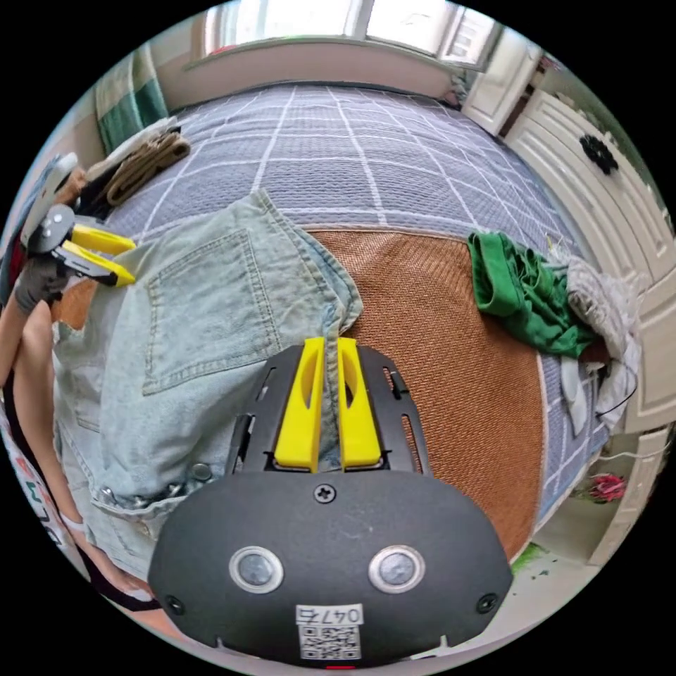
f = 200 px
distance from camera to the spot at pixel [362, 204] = 29.2cm
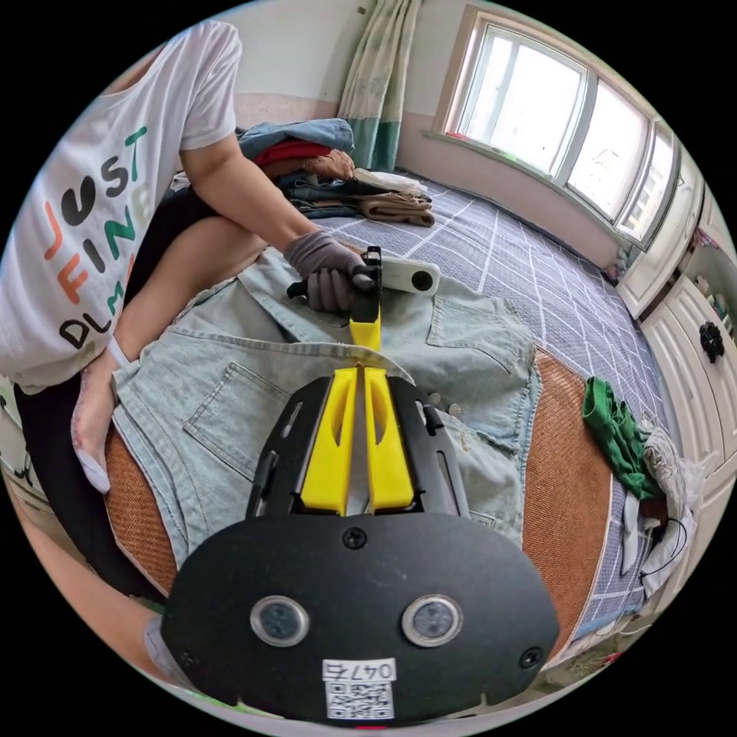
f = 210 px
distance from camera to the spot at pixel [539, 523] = 23.1cm
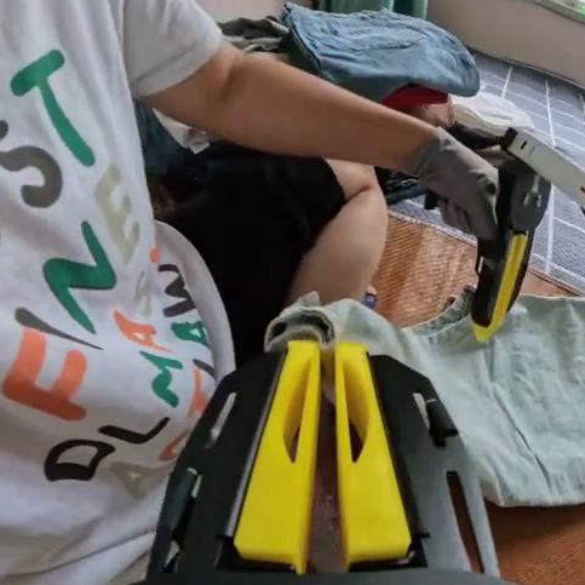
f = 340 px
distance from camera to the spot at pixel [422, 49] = 53.3cm
